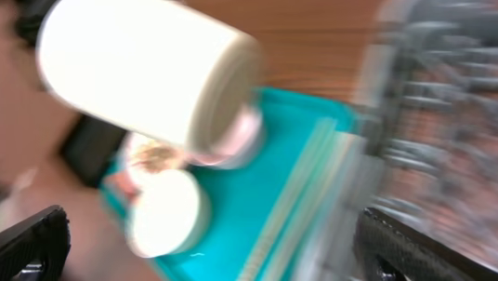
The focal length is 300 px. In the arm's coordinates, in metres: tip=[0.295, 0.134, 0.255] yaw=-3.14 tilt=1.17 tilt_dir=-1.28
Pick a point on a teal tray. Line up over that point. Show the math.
Teal tray: pixel (243, 189)
Spot straight below the gripper: below the picture
Offset right in the picture: about -0.128 m
Offset up in the picture: about 0.138 m
Picture right, in the arm's axes = (cos(yaw), sin(yaw)) = (cos(-3.14), sin(-3.14)) = (-1.000, -0.002)
Picture up, in the arm's axes = (-sin(yaw), cos(yaw)) = (0.002, -1.000)
Move = offset right * picture right + offset up * picture up = -0.128 * (-1.000, -0.002) + 0.138 * (0.002, -1.000) = (0.128, -0.138) m
Target = tip + move = (0.295, 0.134) + (0.128, -0.138) = (0.423, -0.004) m
Distance to move = sqrt(0.128^2 + (-0.138)^2) = 0.188 m
Lined up to begin with (within 0.02 m)? 0.188 >= 0.02, so no
